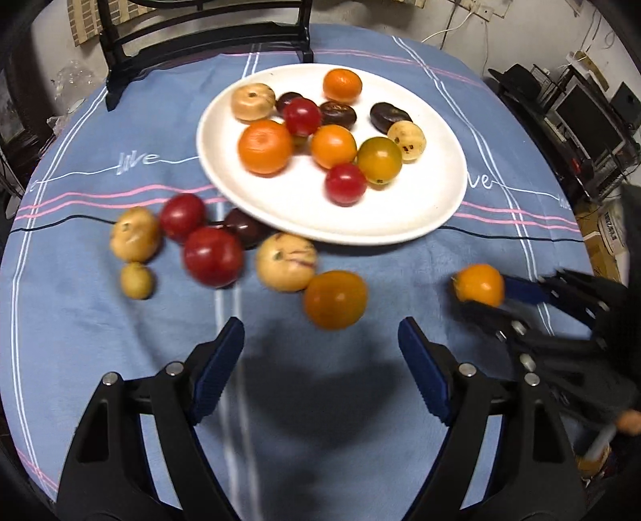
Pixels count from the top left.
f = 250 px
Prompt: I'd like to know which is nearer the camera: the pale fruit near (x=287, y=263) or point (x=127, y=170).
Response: The pale fruit near (x=287, y=263)

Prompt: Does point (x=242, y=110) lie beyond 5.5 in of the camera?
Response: Yes

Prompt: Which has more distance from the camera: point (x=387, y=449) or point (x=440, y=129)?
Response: Point (x=440, y=129)

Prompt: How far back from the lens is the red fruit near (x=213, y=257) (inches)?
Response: 5.4 in

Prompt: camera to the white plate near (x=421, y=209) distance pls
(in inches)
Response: 7.6 in

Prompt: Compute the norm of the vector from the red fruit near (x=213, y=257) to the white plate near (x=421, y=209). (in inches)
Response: 6.4 in

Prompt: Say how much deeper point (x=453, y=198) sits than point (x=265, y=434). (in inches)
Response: 2.2 in

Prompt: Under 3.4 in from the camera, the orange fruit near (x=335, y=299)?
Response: No

